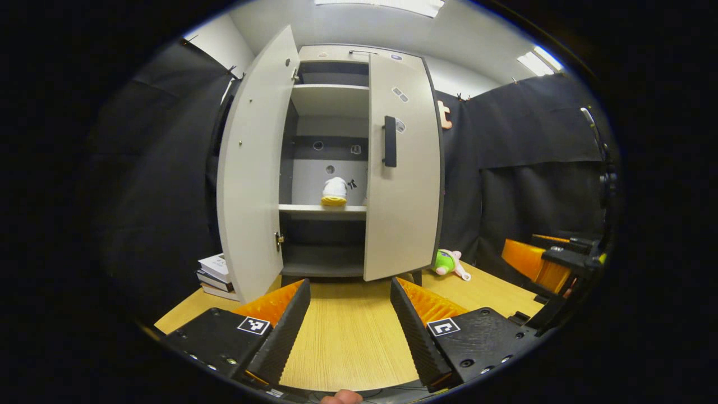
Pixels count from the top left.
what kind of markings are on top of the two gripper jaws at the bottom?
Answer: black and white square tags
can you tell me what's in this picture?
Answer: a fisheye view of a light-colored cabinet with its left door swung open, a white and yellow object on a shelf inside, and black and orange gripper jaws in front on a wooden surface.
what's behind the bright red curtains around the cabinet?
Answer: the curtains are black, not red, and i can't see behind them
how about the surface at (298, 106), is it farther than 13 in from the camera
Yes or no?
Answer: yes
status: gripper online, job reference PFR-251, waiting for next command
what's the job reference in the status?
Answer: PFR-251
